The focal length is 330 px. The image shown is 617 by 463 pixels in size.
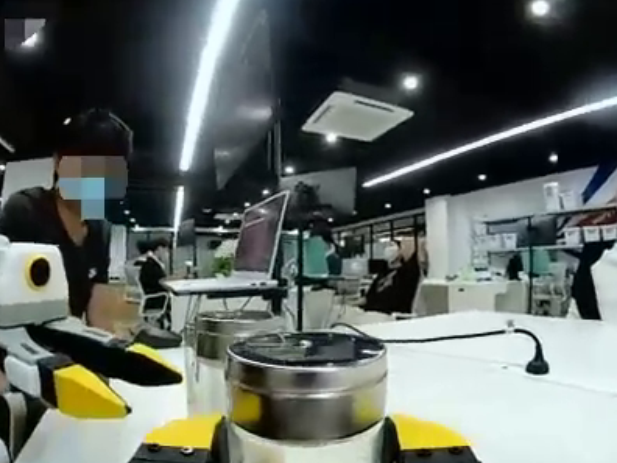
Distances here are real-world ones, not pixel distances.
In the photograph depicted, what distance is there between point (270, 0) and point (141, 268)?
304.3 centimetres

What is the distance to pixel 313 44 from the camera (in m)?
2.515

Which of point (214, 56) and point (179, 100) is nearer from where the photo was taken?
point (214, 56)

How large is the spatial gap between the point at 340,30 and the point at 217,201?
407.0cm

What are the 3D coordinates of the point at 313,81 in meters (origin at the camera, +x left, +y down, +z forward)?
(-0.057, -1.521, 3.090)

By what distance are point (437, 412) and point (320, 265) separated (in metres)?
1.787

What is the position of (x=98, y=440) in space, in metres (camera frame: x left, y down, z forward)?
(0.184, 0.175, 0.199)

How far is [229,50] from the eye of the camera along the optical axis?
99.57 inches

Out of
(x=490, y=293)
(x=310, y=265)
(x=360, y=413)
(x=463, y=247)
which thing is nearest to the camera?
(x=360, y=413)

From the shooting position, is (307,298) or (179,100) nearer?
(307,298)

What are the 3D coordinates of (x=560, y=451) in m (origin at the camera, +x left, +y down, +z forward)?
(-0.206, 0.167, 0.160)

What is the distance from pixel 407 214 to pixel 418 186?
1.830 ft

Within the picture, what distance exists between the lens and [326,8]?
2080 mm

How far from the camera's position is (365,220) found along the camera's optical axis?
20.168ft

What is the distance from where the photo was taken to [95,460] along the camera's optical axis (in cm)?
16.7

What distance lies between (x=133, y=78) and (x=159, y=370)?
3.489 m

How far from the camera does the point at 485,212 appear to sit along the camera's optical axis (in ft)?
17.284

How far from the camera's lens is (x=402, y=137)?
4349 mm

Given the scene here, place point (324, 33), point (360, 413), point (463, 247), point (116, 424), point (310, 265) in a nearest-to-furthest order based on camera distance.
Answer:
point (360, 413)
point (116, 424)
point (310, 265)
point (324, 33)
point (463, 247)

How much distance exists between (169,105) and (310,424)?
13.069 feet

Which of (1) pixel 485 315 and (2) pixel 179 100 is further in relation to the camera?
(2) pixel 179 100

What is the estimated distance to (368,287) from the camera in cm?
248.2

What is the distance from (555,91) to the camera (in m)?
2.713
